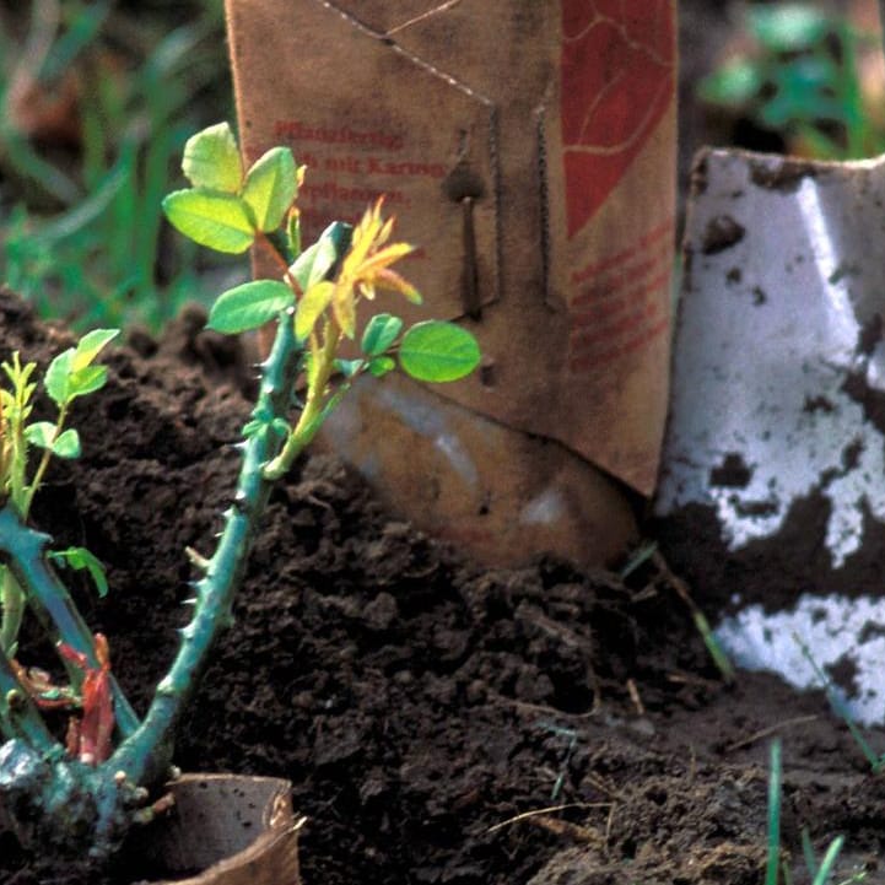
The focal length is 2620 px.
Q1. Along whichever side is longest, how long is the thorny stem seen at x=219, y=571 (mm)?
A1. At its longest, the thorny stem seen at x=219, y=571 measures roughly 152 mm.

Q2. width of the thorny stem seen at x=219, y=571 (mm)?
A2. The physical width of the thorny stem seen at x=219, y=571 comes out to 11 mm.

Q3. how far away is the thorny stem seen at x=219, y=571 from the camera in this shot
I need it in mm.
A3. From the lens, the thorny stem seen at x=219, y=571 is about 807 mm away.

